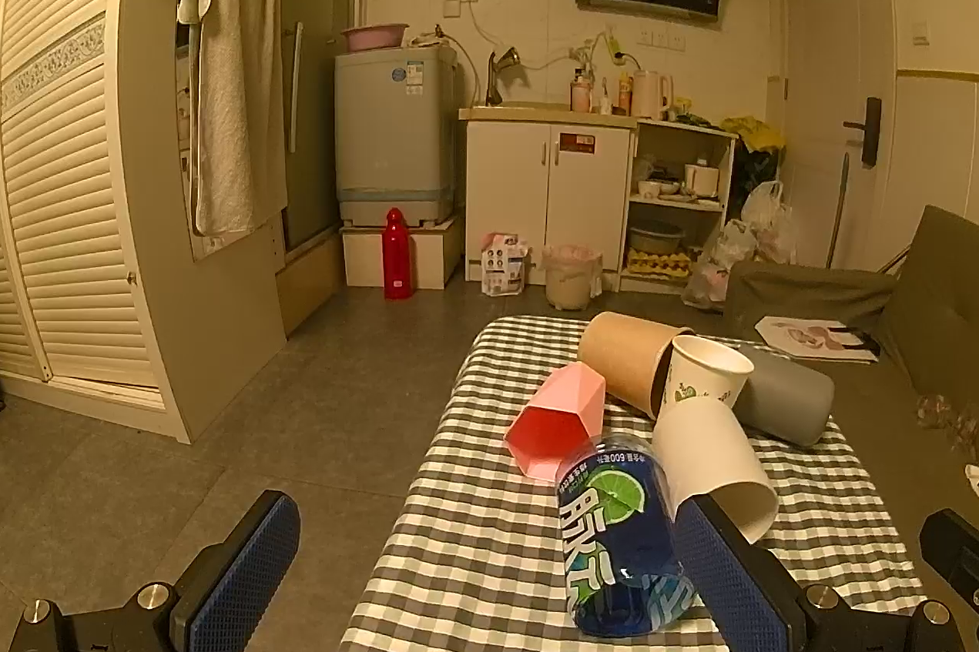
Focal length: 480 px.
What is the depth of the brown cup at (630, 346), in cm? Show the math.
Physical size ≈ 7.2 cm
Edges: (611, 394), (642, 320)
Size in pixels = √((642 - 611)² + (394 - 320)²) = 80 px
Distance = focal length · physical size / size in pixels = 480 · 7.2 / 80 = 43.2 cm
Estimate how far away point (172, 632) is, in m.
0.06
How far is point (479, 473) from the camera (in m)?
0.35
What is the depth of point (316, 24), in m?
1.50
